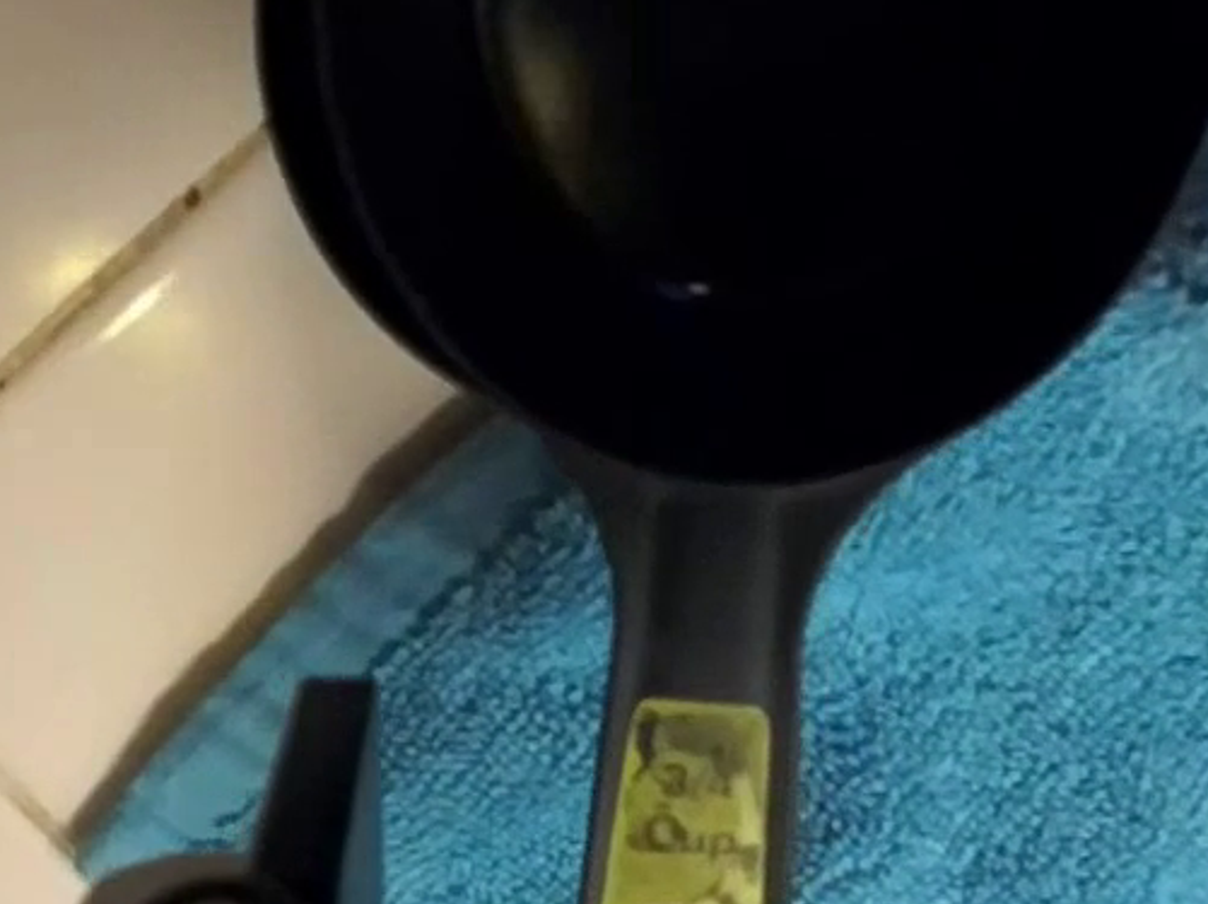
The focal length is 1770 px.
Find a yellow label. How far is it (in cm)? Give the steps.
Position in the image: (690, 816)
Edges: (612, 810), (766, 826)
Span in the image = sqrt((766 - 612)**2 + (826 - 810)**2) = 155 px
Physical span ~ 1.7 cm
Distance from the camera = focal length * physical span / span in the image = 1770 * 1.7 / 155 = 19.4 cm
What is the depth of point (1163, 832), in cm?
23.9
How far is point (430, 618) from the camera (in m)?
0.226
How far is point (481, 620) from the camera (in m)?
0.225
